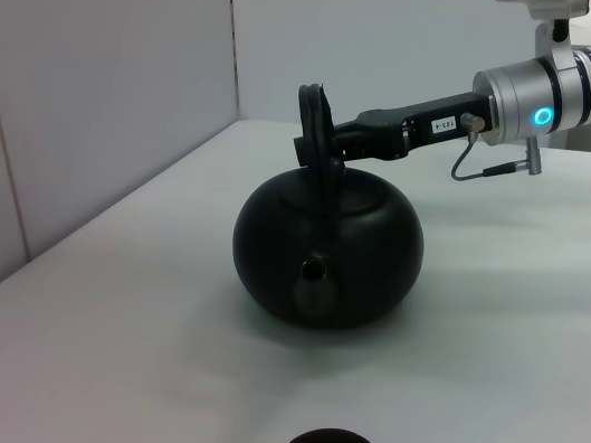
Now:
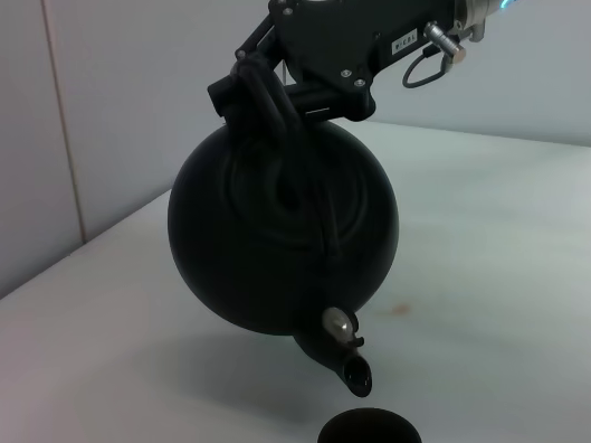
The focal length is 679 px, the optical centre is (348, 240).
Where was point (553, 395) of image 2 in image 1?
[514, 403]
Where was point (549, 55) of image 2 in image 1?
[500, 57]
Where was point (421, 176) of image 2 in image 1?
hidden
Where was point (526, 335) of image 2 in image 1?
[486, 341]
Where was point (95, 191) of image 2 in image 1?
[39, 207]
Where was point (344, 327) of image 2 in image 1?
moved
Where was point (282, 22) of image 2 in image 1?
moved
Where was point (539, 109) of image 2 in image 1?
hidden
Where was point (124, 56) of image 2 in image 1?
[66, 65]
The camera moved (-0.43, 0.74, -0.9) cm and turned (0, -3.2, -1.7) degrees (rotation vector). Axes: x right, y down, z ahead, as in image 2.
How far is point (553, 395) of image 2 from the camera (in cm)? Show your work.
Match in image 1: (514, 403)
Lens distortion: small
Without the rotation = (514, 403) rotated by (0, 3.2, 1.7) degrees = (550, 411)
Shift in y = 411 - 395 = 16 px
Pixels from centre = 411 - 240 = 171 px
Depth = (focal length * move down - pixels from centre * move ahead) / shift = (679 * 0.74 - 171 * (-0.9)) / 16 = (502.46 - (-153.9)) / 16 = 656.36 / 16 = 41.0 cm
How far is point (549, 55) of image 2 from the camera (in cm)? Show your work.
Match in image 1: (500, 57)
Lens distortion: small
Without the rotation = (500, 57) rotated by (0, 3.2, 1.7) degrees = (546, 60)
Shift in y = 60 - 55 = 5 px, too small to triangulate
Estimated depth ≈ 78.0 cm
